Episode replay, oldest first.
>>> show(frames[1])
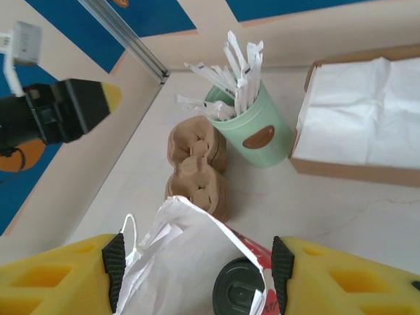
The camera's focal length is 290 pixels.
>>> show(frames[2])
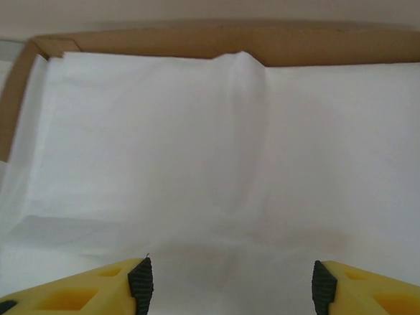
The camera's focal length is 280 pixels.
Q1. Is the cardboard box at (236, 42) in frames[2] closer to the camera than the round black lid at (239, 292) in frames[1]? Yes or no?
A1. yes

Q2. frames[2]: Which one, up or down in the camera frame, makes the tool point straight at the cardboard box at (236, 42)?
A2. up

